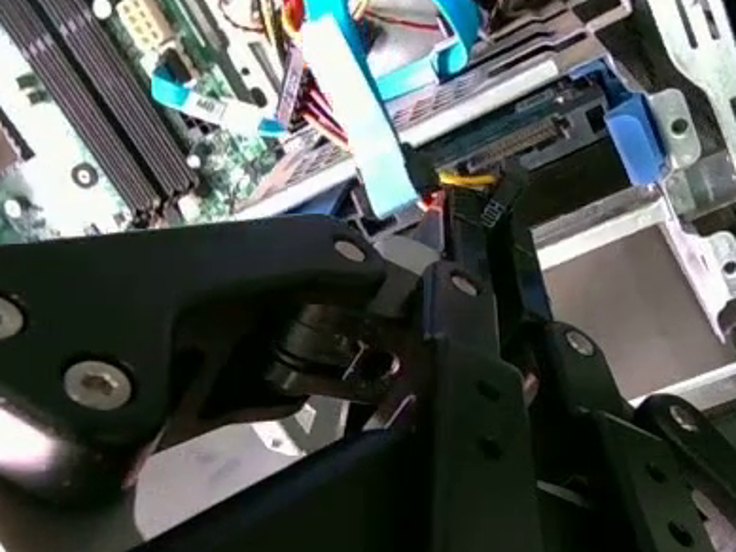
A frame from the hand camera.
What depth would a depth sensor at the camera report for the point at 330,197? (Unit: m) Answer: 0.179 metres.
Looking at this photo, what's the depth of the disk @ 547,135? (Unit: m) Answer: 0.164 metres.
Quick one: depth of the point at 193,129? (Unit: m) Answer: 0.316 metres.
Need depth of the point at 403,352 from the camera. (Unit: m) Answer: 0.111 metres.
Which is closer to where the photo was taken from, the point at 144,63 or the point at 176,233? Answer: The point at 176,233.
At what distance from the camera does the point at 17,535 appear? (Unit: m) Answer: 0.067 metres.
